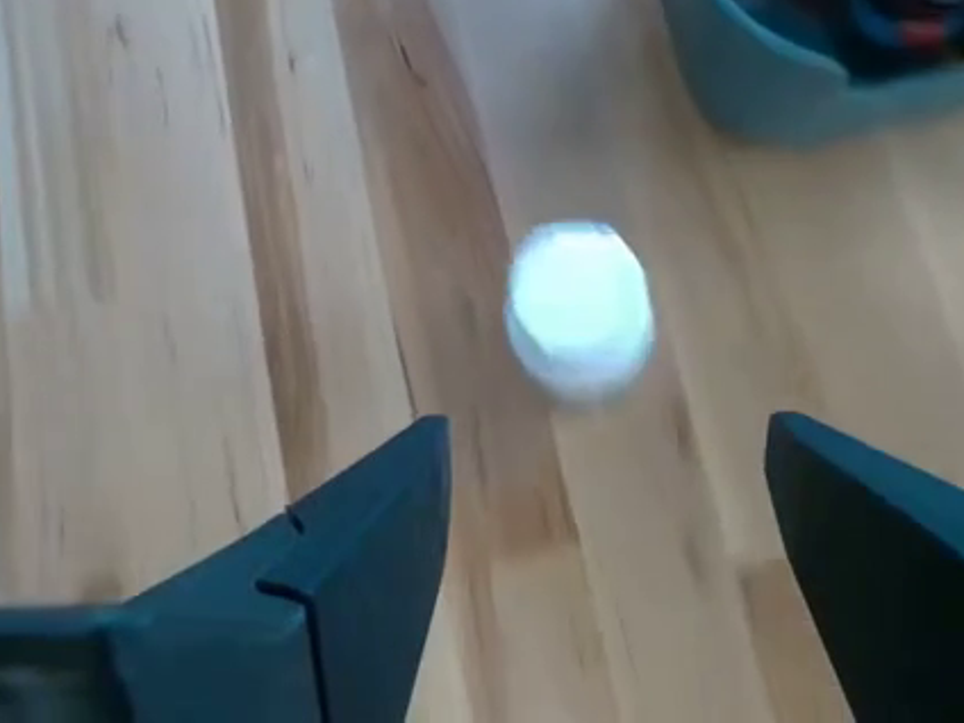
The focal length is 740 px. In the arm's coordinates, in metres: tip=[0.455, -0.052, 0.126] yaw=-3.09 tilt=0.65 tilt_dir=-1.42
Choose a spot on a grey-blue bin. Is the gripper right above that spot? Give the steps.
Grey-blue bin: at (774, 94)
Where the gripper would land: (619, 487)
Gap right in the image ≈ 0.046 m
Gap up in the image ≈ 0.106 m
Image right, in the arm's axes = (cos(yaw), sin(yaw)) = (cos(-3.09), sin(-3.09)) = (-0.999, -0.052)
Image up, in the arm's axes = (-sin(yaw), cos(yaw)) = (0.052, -0.999)
Move = gap right × image right + gap up × image up = 0.046 × (-0.999, -0.052) + 0.106 × (0.052, -0.999) = (-0.040, -0.108) m
Goal = tip + move = (0.455, -0.052) + (-0.040, -0.108) = (0.415, -0.160) m
Distance to move = √((-0.040)² + (-0.108)²) = 0.115 m
Lined up (within 0.02 m)? 0.115 ≥ 0.02, so no
